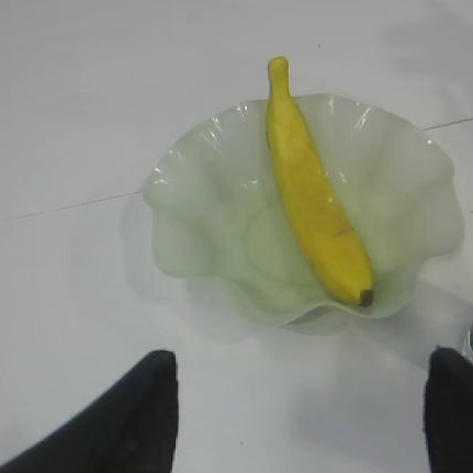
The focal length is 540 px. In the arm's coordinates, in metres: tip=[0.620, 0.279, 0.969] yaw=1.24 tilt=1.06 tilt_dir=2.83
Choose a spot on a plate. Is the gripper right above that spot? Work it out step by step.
Plate: pixel (204, 209)
Where the gripper would land: below the image
Error right in the image ≈ -0.076 m
Error up in the image ≈ 0.228 m
Image right, in the arm's axes = (cos(yaw), sin(yaw)) = (cos(1.24), sin(1.24)) = (0.325, 0.946)
Image up, in the arm's axes = (-sin(yaw), cos(yaw)) = (-0.946, 0.325)
Move = error right · image right + error up · image up = -0.076 · (0.325, 0.946) + 0.228 · (-0.946, 0.325) = (-0.240, 0.002) m
New position = tip + move = (0.620, 0.279) + (-0.240, 0.002) = (0.380, 0.281) m
Distance to move = √((-0.240)² + 0.002²) = 0.240 m
Lined up (within 0.02 m)? 0.240 ≥ 0.02, so no
